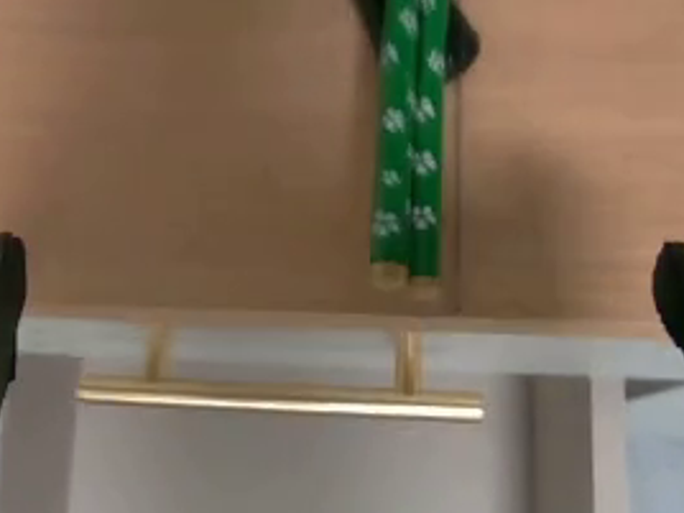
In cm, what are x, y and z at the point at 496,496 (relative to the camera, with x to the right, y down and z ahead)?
(11.0, 17.5, 60.7)

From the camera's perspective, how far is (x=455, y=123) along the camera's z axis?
212 mm

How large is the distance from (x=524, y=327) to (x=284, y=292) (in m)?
0.058

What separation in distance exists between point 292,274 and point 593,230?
0.073 metres

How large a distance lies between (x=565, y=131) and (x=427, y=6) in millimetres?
46

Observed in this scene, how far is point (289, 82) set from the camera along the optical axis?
21.5 centimetres

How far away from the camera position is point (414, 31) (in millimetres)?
204

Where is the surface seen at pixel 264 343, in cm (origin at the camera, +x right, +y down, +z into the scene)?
(-2.2, 2.4, 23.0)

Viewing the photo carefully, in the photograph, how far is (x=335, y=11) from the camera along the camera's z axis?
0.724ft

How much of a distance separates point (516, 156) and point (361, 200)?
4.0 centimetres

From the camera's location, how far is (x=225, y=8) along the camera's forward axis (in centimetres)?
22.0

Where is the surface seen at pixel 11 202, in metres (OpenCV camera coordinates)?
(-0.084, -0.014, 0.204)

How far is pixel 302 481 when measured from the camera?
615 millimetres

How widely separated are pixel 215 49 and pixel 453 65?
0.061 meters

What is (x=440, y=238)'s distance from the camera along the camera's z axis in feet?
0.668

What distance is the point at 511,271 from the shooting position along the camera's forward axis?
0.667 feet

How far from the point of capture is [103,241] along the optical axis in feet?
0.666
